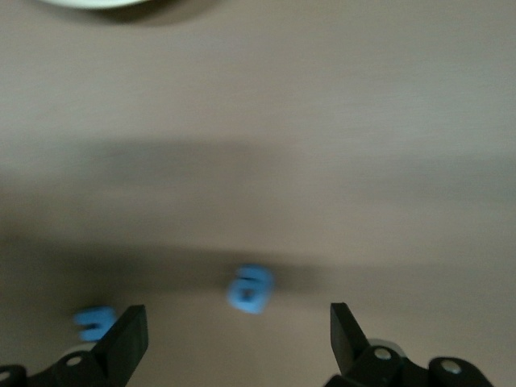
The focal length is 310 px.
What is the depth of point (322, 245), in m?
0.222
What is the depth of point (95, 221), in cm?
22.8
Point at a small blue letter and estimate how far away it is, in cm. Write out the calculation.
Position in the image: (250, 289)
Edges: (241, 310), (260, 266)
Span in pixels = sqrt((260 - 241)^2 + (310 - 266)^2) = 48 px
Physical span ≈ 3.5 cm
Distance from the camera = focal length * physical span / span in pixels = 310 * 3.5 / 48 = 22.6 cm
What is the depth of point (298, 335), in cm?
23.5
